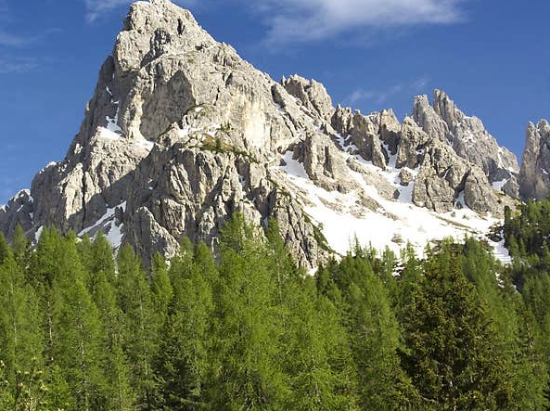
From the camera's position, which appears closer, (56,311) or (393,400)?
(393,400)

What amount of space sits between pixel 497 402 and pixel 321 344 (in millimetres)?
10188

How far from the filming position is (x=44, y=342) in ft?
198

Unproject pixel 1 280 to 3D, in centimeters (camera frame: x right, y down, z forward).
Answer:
(-2864, 791, 7180)

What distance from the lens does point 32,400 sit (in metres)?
24.5

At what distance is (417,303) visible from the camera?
39746 mm

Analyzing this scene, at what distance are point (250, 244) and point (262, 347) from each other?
357 inches

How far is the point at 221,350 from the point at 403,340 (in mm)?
27214

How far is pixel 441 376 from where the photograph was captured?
38.4 metres

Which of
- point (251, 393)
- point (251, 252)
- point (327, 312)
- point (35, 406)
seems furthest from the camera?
point (327, 312)

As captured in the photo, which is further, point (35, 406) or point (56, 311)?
point (56, 311)

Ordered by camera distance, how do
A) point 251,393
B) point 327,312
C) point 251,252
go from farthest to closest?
point 327,312 > point 251,252 > point 251,393

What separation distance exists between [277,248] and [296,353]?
16.5 metres

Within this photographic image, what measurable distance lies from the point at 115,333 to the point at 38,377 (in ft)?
99.6

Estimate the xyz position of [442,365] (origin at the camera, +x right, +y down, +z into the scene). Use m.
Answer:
(9.05, 8.65, 38.92)

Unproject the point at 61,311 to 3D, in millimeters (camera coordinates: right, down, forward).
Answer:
(-19985, 9943, 64686)

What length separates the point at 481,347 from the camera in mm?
38877

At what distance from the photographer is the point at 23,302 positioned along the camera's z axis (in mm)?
58304

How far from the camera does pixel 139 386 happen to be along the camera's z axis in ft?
189

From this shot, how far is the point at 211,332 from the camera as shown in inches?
1665

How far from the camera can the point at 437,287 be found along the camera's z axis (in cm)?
4029

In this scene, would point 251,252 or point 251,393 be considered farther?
point 251,252

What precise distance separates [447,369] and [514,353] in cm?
3073
